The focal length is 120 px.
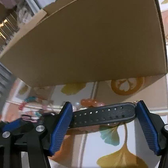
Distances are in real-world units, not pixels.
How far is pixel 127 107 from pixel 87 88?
3.00 inches

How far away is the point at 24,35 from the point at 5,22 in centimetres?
292.4

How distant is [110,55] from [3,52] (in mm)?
249

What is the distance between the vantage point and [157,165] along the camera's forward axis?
7.8 cm

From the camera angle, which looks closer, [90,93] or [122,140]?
[122,140]

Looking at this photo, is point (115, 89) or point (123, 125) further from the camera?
point (115, 89)

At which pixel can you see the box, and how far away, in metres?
[93,38], 0.105 metres

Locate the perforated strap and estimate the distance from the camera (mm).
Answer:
(104, 114), 125 mm

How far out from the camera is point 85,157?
125 mm

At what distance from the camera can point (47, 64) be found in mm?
170

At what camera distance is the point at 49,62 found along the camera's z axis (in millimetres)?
163

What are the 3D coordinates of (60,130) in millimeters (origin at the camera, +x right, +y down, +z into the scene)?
(-19, 37, 91)

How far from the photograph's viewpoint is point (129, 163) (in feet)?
0.31

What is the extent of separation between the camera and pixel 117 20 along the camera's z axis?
8.1 centimetres

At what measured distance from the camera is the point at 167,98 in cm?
10.5

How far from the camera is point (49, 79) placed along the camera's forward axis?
0.717ft

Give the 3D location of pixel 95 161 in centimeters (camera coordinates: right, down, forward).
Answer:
(0.9, 8.6, 11.7)

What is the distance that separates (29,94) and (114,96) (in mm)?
220
